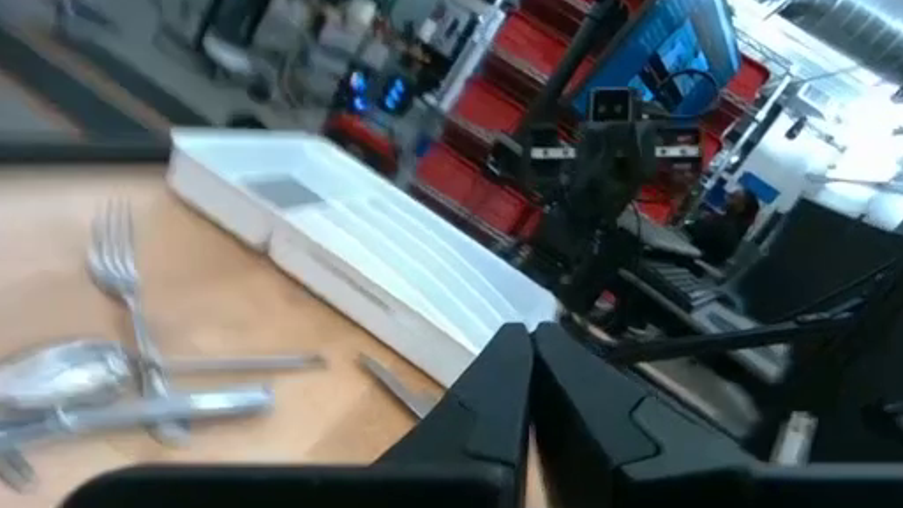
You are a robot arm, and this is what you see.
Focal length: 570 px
To slide the spoon at (71, 373) toward the centre of the photo, which side of it should I push, left or right?
Answer:
Left.
Would a gripper entering from the right border of the photo reach the spoon at (71, 373) sooner than one entering from the left border?
Answer:
No.
